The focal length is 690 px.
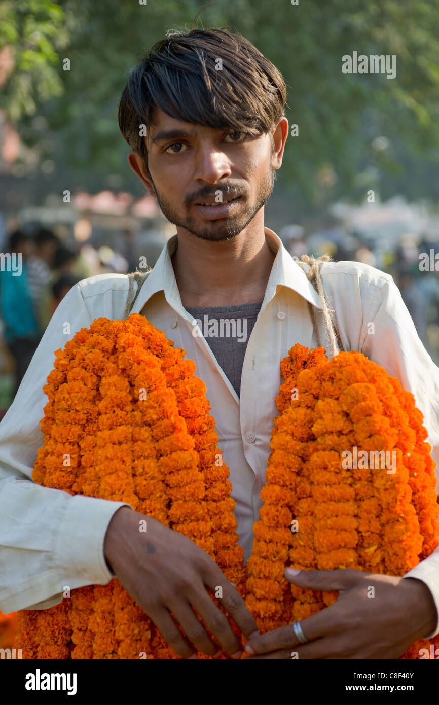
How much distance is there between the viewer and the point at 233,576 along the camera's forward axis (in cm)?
195

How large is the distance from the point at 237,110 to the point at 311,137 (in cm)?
1087

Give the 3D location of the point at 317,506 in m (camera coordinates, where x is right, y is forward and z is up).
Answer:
(0.27, 1.88, -0.42)

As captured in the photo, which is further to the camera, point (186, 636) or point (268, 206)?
point (268, 206)

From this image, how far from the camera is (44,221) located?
2678 cm

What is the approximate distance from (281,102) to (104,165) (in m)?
12.8

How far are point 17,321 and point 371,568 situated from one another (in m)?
6.41

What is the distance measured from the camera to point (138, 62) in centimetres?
250

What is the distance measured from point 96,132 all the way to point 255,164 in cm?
1004

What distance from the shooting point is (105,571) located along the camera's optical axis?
1.83 meters

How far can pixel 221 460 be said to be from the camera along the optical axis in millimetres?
2051

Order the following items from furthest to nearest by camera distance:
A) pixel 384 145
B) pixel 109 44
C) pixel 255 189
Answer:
pixel 384 145
pixel 109 44
pixel 255 189

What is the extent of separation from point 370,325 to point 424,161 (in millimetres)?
27665

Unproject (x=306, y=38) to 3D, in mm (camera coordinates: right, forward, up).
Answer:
(1320, 10453, 4762)

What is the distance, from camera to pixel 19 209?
91.5 ft

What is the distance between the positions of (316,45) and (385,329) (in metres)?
10.0

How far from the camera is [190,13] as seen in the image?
9383 mm

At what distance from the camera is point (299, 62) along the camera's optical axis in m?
10.9

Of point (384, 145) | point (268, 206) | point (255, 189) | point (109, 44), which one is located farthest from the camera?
point (268, 206)

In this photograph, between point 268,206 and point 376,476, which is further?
point 268,206

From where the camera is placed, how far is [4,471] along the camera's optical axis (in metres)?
2.12

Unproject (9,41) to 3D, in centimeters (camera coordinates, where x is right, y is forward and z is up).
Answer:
(-215, 707, 319)

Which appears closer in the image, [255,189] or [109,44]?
[255,189]
